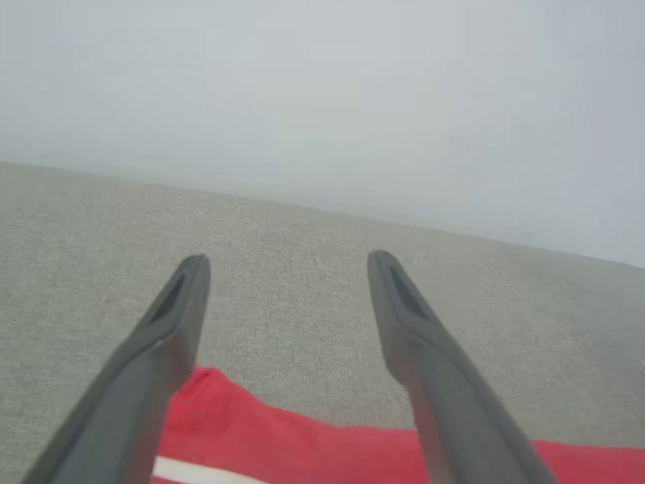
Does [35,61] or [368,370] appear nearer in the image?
[368,370]

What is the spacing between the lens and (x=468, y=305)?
378mm

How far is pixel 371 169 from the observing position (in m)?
0.64

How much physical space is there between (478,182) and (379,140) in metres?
0.20

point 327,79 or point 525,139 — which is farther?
point 525,139

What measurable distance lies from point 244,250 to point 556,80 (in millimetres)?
546

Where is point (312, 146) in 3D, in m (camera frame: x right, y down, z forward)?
(-0.015, -0.145, 0.604)

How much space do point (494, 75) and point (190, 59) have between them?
429mm

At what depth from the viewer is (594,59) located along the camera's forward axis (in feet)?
1.94

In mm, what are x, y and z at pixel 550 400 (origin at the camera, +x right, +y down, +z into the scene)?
(170, 118, 303)

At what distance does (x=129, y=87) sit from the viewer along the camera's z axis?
52.3cm

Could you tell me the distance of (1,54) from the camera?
478 millimetres

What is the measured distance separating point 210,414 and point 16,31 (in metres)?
0.54

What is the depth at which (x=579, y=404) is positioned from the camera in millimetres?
308

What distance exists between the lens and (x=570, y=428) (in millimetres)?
287

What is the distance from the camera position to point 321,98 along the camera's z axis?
22.23 inches

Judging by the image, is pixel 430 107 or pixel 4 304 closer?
pixel 4 304

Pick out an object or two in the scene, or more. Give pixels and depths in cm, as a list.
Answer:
- garment (292, 462): 20.7 cm
